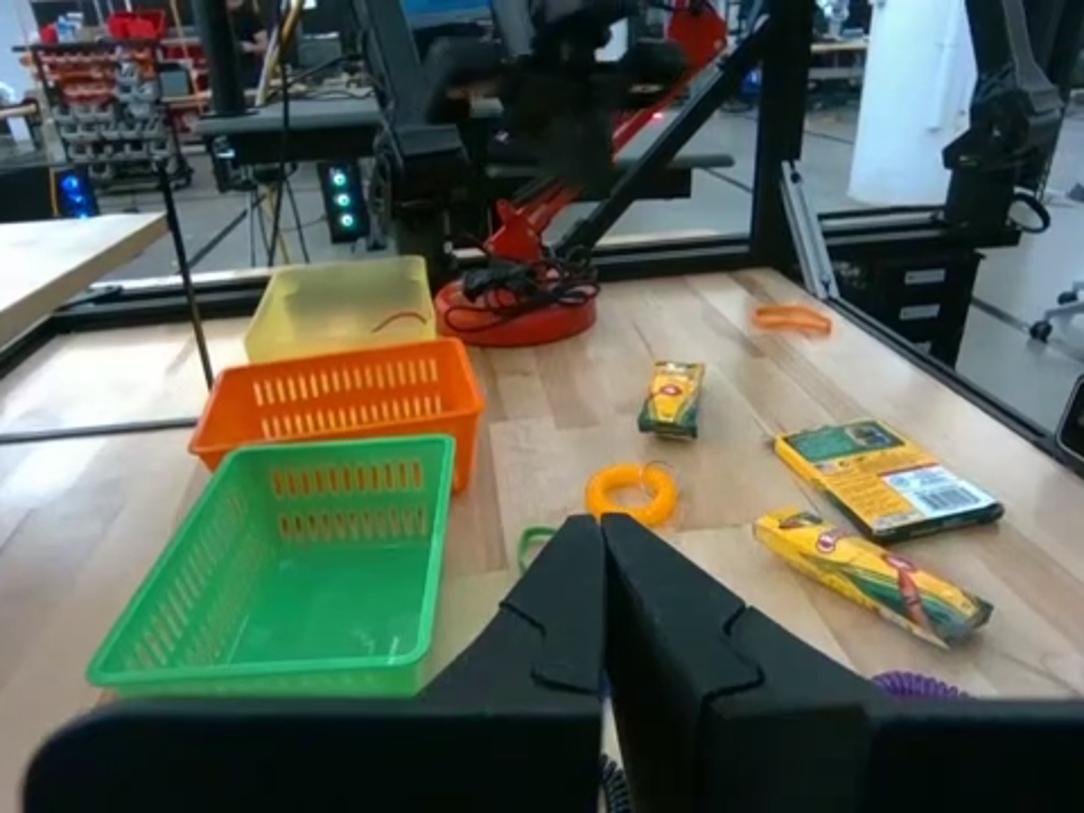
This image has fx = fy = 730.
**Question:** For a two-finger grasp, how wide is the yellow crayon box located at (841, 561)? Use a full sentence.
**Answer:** In reality, the yellow crayon box located at (841, 561) is 1 in wide.

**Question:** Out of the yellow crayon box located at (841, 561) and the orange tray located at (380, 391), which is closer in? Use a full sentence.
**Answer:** In the depth comparison of the yellow crayon box located at (841, 561) and the orange tray located at (380, 391), the closer one is the yellow crayon box.

